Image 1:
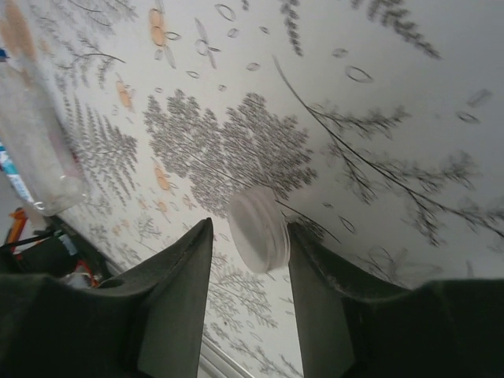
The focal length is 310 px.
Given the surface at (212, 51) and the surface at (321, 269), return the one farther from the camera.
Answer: surface at (212, 51)
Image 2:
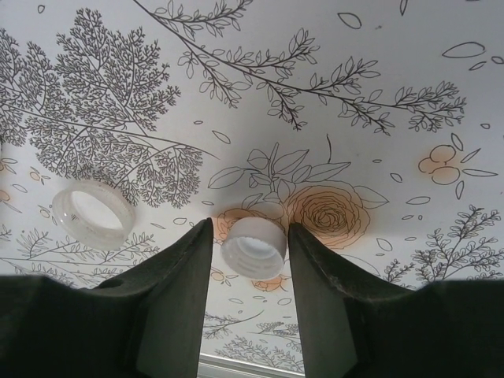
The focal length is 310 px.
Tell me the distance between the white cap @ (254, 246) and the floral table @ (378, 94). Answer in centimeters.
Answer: 8.4
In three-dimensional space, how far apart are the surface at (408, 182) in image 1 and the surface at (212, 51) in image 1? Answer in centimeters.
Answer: 9.6
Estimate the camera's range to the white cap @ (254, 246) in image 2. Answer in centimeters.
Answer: 14.7
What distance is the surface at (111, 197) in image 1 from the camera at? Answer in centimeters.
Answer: 29.2
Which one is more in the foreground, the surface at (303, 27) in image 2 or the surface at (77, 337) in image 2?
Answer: surface at (77, 337) in image 2
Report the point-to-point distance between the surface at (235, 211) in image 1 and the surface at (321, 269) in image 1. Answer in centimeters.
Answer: 7.0
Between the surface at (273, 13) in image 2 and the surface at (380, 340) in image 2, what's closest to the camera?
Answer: surface at (380, 340) in image 2
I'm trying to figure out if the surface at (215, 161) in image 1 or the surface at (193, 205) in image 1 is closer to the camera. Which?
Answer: surface at (215, 161) in image 1
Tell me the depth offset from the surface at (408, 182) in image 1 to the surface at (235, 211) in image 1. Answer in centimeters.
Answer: 4.6
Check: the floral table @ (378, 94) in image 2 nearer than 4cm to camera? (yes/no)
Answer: no
